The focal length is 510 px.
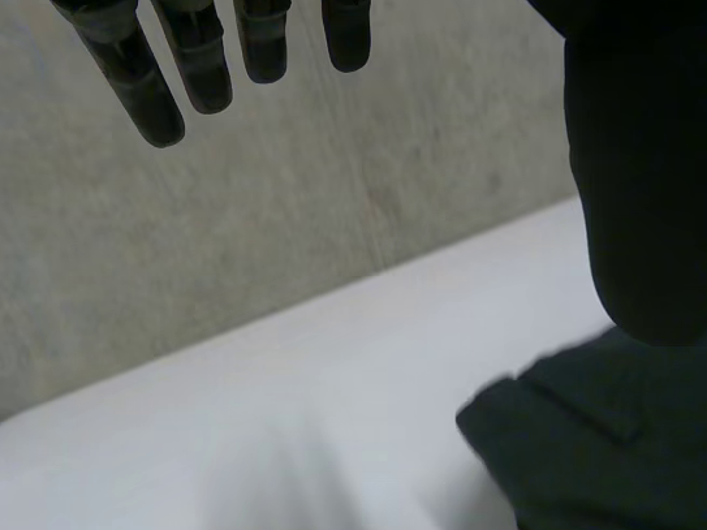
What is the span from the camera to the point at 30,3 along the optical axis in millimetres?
561

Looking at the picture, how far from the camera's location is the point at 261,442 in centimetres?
53.0

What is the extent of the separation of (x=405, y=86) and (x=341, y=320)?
0.336m

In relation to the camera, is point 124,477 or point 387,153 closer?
point 124,477

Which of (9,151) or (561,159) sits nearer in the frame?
(9,151)

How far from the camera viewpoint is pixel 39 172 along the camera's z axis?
60.4cm

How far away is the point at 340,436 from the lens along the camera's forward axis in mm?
506

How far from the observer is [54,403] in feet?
2.137

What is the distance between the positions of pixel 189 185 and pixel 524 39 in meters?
0.523

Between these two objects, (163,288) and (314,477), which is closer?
(314,477)

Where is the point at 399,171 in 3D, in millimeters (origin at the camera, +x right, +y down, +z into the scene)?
(66, -135, 733)

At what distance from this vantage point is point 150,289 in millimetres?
673

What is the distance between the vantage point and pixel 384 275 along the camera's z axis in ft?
2.449

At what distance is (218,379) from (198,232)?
0.192 metres

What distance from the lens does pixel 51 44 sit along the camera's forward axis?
57.6 cm

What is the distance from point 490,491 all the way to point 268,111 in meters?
0.508

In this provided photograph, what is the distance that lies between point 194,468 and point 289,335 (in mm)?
207

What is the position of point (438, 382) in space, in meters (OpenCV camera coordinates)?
(0.087, 0.120, 0.523)

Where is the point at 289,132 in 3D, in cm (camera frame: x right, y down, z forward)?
(-8.4, -17.6, 67.6)

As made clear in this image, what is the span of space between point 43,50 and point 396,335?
517 millimetres

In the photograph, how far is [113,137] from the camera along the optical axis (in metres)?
0.617
